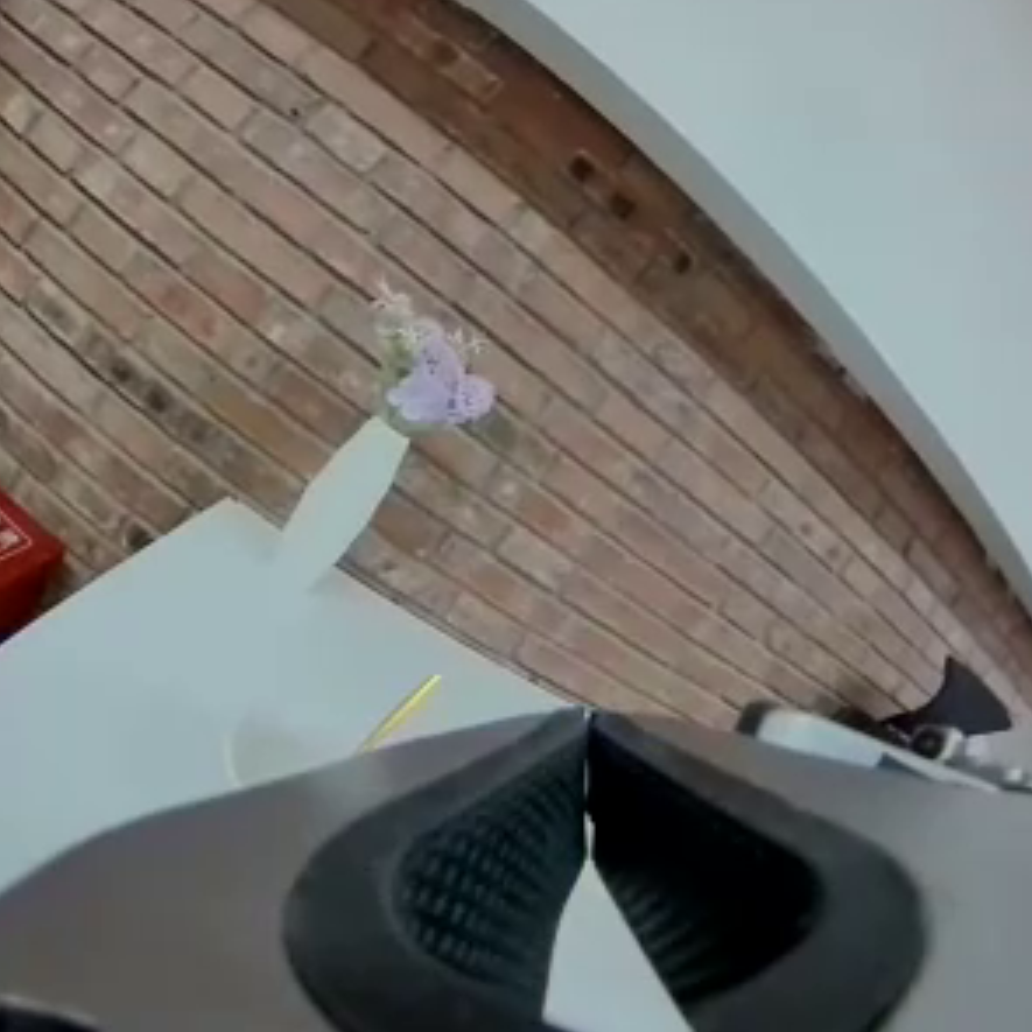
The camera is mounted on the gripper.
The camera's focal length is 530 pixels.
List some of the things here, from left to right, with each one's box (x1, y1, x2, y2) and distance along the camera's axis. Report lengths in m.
- white vase: [276, 416, 409, 595]; 0.537 m
- purple flower: [385, 325, 497, 430]; 0.504 m

